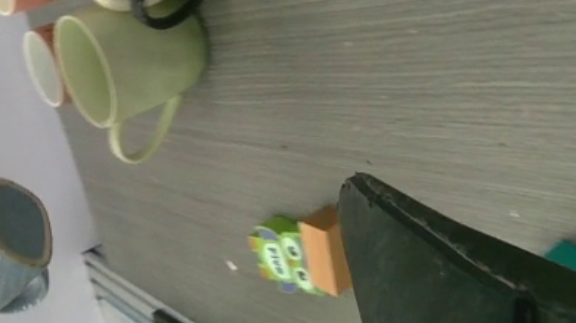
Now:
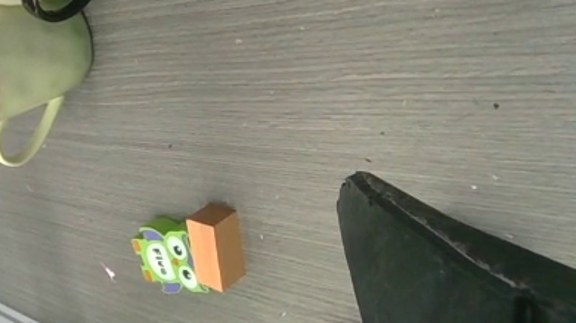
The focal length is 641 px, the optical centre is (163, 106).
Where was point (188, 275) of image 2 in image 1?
[303, 276]
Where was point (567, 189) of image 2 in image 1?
out of view
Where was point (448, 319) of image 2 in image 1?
on the gripper
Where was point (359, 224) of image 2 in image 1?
on the gripper
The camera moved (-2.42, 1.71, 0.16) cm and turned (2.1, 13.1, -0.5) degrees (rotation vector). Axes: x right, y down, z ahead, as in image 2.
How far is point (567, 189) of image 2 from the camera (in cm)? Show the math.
Same point in image 1: out of view, so can't triangulate
Estimated depth: about 27.3 cm
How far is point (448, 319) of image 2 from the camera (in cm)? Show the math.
Same point in image 1: it moves with the camera, so can't triangulate
Estimated depth: about 9.3 cm
